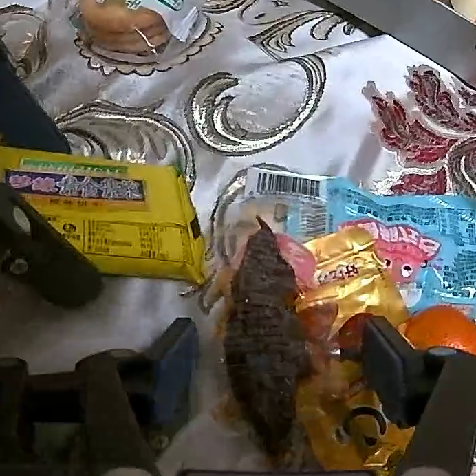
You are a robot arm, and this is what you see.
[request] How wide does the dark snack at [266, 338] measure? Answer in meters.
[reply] approximately 0.025 meters
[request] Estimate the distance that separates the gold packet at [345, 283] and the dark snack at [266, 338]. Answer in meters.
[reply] approximately 0.039 meters
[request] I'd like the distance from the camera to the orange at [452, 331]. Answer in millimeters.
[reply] approximately 166 millimeters
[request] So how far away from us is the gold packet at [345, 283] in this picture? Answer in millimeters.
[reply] approximately 177 millimeters
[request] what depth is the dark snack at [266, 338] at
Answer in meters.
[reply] approximately 0.151 meters
